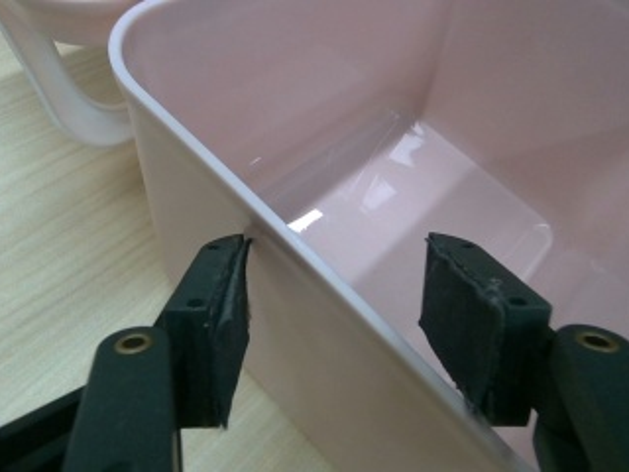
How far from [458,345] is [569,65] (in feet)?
0.684

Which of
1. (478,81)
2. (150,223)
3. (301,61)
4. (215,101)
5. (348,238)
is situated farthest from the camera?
(478,81)

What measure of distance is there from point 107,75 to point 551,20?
0.838 feet

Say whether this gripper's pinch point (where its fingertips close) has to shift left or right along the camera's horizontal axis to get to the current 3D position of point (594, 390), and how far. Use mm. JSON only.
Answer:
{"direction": "right", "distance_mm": 30}

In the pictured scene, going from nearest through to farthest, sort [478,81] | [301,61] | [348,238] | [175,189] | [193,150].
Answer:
1. [193,150]
2. [175,189]
3. [301,61]
4. [348,238]
5. [478,81]

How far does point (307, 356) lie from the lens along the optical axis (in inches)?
4.40

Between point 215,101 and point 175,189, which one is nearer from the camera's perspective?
point 175,189

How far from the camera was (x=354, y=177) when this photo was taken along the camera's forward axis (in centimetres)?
26.3

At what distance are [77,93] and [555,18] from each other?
229mm

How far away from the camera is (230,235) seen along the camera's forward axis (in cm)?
9.9

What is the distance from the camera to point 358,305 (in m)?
0.077

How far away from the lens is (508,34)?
23.8 cm

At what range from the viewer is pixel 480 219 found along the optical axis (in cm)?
26.9

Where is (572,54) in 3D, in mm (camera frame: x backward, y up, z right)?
(-221, 93, 132)

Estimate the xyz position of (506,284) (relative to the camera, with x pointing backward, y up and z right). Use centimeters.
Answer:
(-7.7, -0.9, 3.4)

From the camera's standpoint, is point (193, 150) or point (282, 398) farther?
point (282, 398)

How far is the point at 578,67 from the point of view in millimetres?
223

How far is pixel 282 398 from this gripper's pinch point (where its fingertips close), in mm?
88

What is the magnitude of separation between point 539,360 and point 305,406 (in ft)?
0.338

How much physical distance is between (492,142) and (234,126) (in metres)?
0.177

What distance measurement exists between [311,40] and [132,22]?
9.4 centimetres

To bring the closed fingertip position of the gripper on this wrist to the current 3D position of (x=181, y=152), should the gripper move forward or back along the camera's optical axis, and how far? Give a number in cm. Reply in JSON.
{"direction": "back", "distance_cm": 2.3}

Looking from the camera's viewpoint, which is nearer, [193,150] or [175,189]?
[193,150]

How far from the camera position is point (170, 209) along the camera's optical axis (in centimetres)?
12.9

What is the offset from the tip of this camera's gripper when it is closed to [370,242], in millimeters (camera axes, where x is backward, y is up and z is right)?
(-128, 4, 25)

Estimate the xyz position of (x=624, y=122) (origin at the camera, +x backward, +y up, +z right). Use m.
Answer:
(-0.221, 0.058, 0.158)

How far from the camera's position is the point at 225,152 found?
0.632 feet
